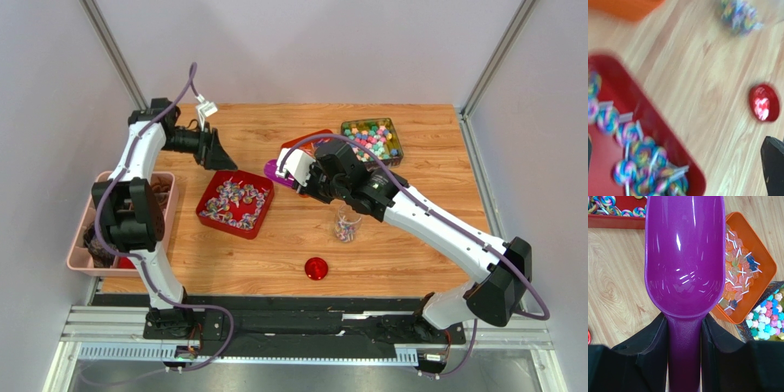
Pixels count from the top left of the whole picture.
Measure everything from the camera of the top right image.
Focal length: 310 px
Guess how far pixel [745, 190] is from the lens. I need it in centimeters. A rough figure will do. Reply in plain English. Relative to the camera, pixel [745, 190] sits at a depth of 44 centimeters.
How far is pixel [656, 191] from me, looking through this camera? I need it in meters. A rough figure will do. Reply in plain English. The distance between the lens and pixel [656, 191] is 0.33 meters.
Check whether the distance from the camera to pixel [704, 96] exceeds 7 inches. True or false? True
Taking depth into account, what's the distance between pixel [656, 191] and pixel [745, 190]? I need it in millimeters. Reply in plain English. The segment joining pixel [656, 191] and pixel [745, 190] has a length of 166 millimeters.
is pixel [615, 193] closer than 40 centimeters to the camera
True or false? True
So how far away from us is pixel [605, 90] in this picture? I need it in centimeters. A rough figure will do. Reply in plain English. In camera coordinates, pixel [605, 90] has a depth of 34 centimeters.
